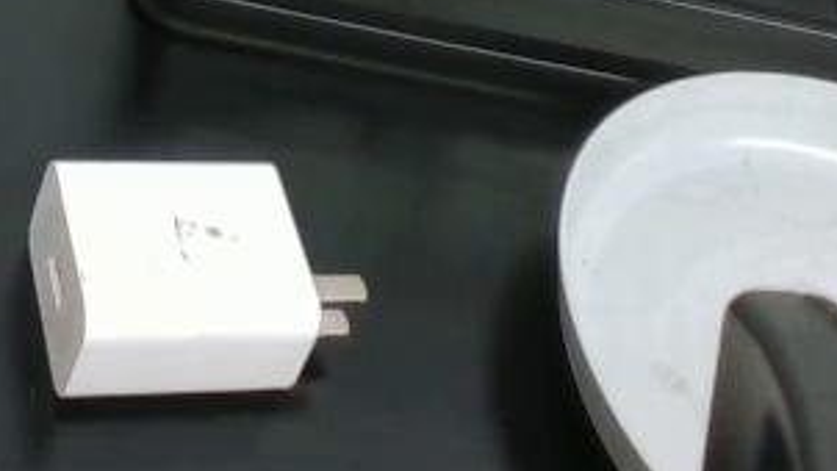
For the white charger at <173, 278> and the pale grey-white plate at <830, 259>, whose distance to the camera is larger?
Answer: The more distant is the pale grey-white plate.
